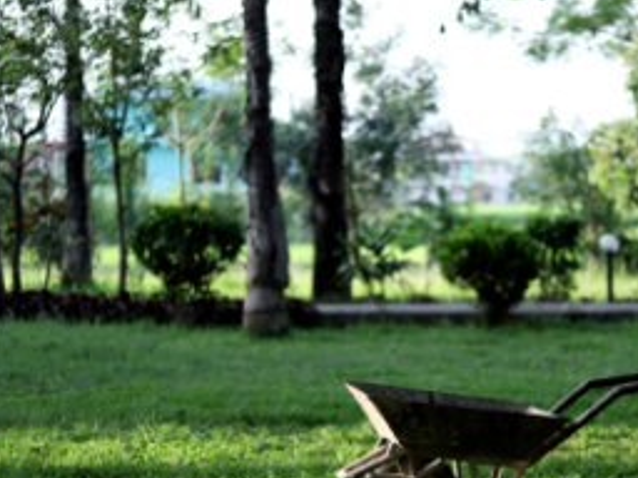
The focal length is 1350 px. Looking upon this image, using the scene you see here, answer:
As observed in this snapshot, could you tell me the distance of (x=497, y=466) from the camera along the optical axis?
543 cm

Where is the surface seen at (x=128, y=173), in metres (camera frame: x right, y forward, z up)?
(-3.39, 24.67, 1.18)

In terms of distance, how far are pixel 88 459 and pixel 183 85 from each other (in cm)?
979

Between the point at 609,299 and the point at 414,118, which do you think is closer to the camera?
the point at 609,299

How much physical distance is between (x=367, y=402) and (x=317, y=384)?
186 inches

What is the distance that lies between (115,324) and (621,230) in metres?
10.6

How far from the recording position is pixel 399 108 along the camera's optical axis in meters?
28.0

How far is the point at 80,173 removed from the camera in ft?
67.4

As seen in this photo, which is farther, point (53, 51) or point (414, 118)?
point (414, 118)

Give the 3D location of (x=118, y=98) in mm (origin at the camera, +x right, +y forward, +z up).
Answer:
(-2260, 15661, 1595)

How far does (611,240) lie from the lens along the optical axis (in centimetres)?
1575

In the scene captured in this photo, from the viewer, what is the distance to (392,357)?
11.6 meters

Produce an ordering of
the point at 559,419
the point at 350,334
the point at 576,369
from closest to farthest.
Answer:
the point at 559,419
the point at 576,369
the point at 350,334

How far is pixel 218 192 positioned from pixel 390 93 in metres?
6.71

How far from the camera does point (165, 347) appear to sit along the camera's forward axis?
1247 centimetres

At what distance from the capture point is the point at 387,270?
52.0 feet

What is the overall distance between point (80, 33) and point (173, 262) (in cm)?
277

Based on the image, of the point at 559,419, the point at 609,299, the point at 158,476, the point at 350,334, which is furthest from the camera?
the point at 609,299

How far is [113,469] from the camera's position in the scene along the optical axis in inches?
277

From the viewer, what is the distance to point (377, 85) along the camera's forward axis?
28.0 m

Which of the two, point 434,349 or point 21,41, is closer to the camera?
point 434,349

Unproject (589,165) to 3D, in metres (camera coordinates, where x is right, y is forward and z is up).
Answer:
(4.91, 24.30, 1.34)

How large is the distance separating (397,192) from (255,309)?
16.2m
